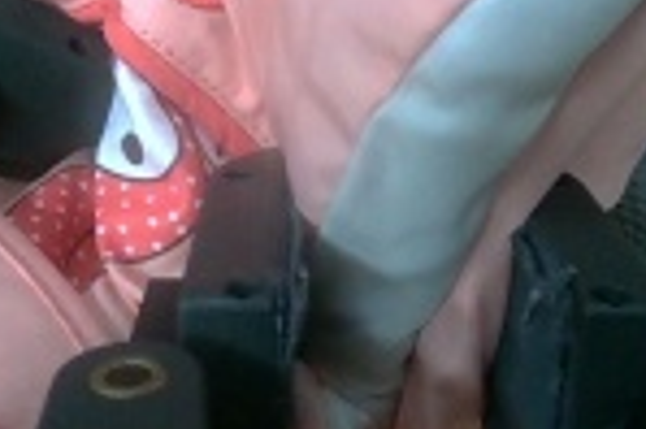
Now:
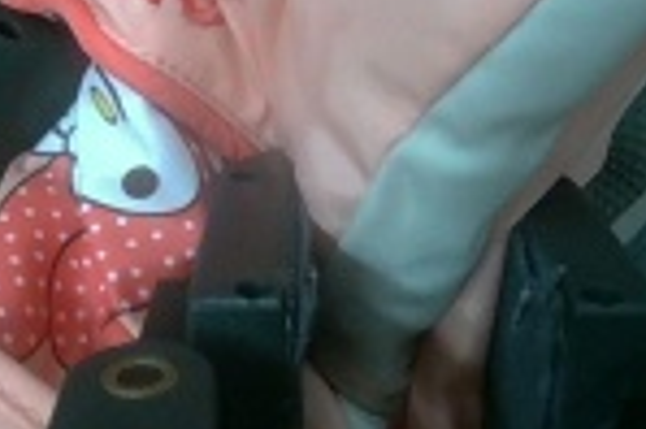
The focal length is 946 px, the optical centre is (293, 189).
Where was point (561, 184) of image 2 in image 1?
on the gripper
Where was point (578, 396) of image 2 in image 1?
on the gripper
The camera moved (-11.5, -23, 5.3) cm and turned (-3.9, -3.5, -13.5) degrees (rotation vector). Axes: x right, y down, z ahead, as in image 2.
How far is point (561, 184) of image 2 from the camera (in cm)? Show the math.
Same point in image 1: it moves with the camera, so can't triangulate
Depth ≈ 9.3 cm
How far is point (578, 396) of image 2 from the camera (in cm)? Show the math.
Same point in image 1: it moves with the camera, so can't triangulate
Depth ≈ 7.6 cm
